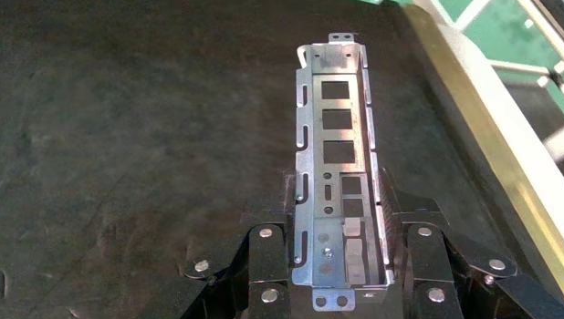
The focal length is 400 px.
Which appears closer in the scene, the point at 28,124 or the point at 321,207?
the point at 321,207

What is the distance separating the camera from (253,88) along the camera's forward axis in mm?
266

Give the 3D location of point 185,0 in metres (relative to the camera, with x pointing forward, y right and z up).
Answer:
(0.290, -0.067, 0.112)

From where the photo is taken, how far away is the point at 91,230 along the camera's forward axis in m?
0.174

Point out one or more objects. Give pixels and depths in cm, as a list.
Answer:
- rail (483, 130): 34.0 cm
- black floor (90, 138): 20.0 cm

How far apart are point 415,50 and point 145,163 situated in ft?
0.923

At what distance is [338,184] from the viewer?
0.157m

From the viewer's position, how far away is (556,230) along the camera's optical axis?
30.7cm

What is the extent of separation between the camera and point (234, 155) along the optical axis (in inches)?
8.95

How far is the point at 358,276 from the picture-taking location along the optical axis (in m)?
0.135

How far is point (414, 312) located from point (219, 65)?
0.214 meters

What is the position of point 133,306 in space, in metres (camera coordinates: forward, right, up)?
(0.161, -0.059, -0.059)

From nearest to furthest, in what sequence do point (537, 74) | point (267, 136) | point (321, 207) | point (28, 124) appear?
1. point (321, 207)
2. point (28, 124)
3. point (267, 136)
4. point (537, 74)

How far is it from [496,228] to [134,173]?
0.253m

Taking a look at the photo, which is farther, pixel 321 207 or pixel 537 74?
pixel 537 74

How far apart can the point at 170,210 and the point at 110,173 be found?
32mm

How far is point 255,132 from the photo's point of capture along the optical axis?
0.799 ft

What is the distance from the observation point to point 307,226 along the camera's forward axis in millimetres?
148
